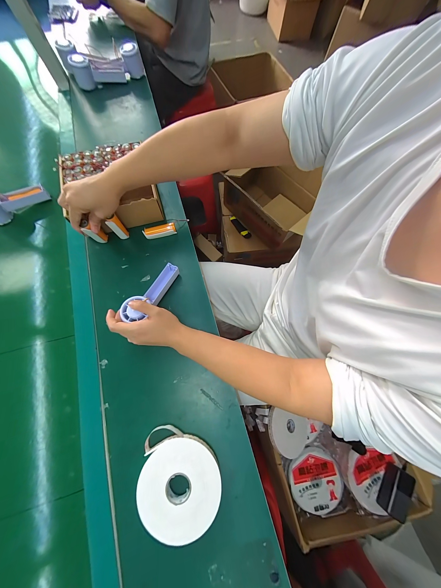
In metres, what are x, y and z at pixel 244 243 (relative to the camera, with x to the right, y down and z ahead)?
(0.118, -0.244, 0.929)

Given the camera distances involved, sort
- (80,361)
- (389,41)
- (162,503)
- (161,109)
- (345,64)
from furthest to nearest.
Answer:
1. (161,109)
2. (80,361)
3. (162,503)
4. (345,64)
5. (389,41)

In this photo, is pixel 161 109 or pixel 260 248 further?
pixel 161 109

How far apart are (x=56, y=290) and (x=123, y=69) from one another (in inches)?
30.22

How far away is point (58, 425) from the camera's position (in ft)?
1.17

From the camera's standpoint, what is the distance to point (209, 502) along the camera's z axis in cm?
31.8

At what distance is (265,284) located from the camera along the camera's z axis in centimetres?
57.1

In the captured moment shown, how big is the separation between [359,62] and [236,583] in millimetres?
717

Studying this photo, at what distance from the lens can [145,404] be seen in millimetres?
364

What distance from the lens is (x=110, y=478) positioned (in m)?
0.34

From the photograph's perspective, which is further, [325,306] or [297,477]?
[297,477]

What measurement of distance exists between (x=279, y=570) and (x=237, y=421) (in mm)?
231

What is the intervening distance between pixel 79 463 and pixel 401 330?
0.53 m

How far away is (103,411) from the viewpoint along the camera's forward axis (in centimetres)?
36.3

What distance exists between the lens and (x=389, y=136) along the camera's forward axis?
19.5 cm

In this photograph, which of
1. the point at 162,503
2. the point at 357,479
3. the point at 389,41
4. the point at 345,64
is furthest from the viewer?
the point at 357,479

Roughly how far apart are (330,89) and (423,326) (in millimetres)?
278

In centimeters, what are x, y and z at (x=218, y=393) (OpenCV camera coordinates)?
(-0.3, 19.5, 37.6)

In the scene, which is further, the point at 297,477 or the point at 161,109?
the point at 161,109

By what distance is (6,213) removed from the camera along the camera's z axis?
1.572ft

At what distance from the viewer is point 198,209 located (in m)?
1.11

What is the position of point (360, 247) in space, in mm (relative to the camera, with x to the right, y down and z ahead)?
(177, -59, 242)

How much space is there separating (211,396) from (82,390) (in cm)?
25.4
